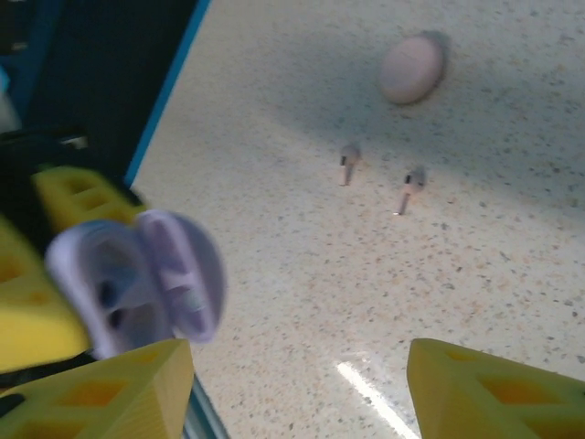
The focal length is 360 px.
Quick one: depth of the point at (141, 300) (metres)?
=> 0.106
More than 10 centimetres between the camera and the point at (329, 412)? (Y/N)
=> Y.
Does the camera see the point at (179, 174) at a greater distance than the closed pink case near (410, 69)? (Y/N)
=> Y.
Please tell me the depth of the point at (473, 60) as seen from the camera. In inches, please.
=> 9.5
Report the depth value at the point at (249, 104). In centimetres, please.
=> 42.3
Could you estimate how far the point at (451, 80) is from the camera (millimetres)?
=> 251
